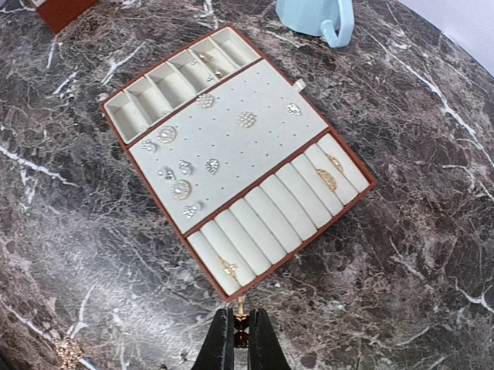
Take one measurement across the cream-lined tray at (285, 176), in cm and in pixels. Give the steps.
Real size ≈ 15.0 cm
Edges: (160, 207), (305, 100)
Size in pixels = √((305 − 160)² + (207 − 100)²) = 180 px
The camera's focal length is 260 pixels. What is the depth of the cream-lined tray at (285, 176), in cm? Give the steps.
Depth = focal length × real size ÷ size in pixels = 260 × 15.0 ÷ 180 = 21.7 cm
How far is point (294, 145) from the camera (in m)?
0.208
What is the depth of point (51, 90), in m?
0.255
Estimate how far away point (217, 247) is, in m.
0.195
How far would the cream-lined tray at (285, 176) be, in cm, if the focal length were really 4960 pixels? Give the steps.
Depth = focal length × real size ÷ size in pixels = 4960 × 15.0 ÷ 180 = 413.3 cm
